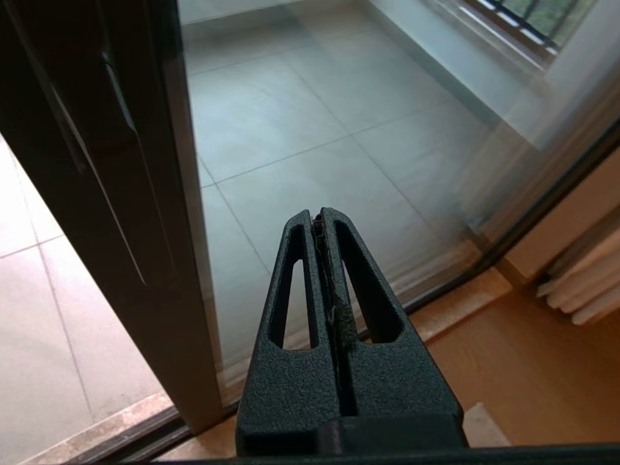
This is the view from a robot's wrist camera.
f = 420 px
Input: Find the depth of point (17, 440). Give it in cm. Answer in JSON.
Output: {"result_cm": 101.3}
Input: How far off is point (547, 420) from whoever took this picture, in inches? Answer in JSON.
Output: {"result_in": 48.3}
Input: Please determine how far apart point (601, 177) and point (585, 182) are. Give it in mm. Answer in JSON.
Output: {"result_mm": 37}
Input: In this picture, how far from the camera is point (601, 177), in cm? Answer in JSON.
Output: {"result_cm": 98.9}
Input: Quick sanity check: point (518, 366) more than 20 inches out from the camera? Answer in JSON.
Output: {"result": true}
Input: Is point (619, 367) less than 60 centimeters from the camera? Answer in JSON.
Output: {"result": false}
